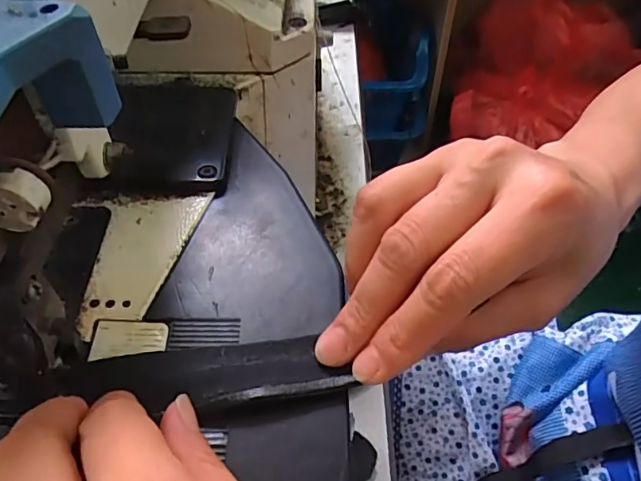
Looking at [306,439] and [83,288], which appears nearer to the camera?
[306,439]

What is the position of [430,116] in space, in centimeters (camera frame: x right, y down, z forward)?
(23.9, -26.9, 115.8)

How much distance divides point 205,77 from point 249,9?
0.047 meters

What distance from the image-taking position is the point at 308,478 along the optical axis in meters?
0.182

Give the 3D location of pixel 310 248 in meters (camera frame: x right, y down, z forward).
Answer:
(-0.004, 0.003, 0.242)

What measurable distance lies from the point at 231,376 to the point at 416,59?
0.994 meters

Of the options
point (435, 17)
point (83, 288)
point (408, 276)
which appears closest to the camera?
point (408, 276)

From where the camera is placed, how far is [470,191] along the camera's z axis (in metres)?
0.186

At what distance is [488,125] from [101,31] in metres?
1.311

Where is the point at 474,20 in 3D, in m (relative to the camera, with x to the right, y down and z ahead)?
(0.356, -0.510, 1.232)

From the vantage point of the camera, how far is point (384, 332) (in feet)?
0.613

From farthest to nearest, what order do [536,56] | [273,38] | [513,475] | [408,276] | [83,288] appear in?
[536,56] → [513,475] → [273,38] → [83,288] → [408,276]

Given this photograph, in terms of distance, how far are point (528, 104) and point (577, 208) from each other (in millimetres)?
1296

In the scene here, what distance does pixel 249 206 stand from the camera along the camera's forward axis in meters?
0.258

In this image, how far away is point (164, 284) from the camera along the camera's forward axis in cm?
22.9

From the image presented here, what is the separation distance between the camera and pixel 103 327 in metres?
0.215

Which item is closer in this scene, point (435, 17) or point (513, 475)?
point (513, 475)

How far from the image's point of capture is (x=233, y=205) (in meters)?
0.257

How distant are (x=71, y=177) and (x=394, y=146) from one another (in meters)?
0.978

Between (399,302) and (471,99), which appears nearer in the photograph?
(399,302)

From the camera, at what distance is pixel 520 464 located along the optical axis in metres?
0.439

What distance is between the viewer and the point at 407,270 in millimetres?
185

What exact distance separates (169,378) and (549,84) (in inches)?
53.88
